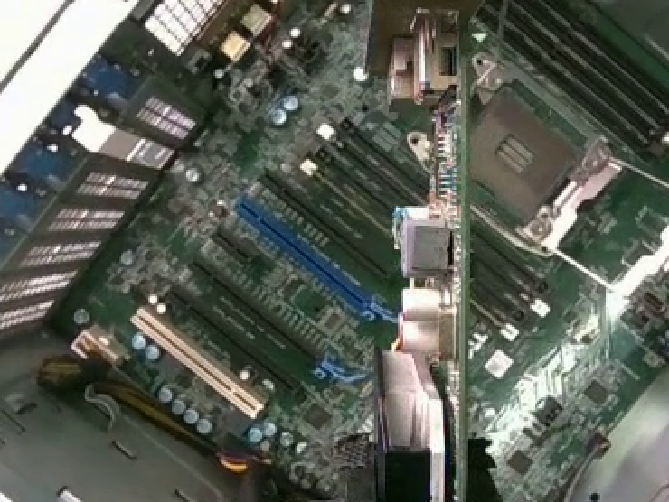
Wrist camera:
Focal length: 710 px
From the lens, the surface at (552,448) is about 15.5 inches away.
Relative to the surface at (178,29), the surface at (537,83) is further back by 2.1 inches.
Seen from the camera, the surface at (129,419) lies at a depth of 14.9 inches.
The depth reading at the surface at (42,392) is 13.4 inches.
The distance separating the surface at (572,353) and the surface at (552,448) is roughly 2.2 inches.
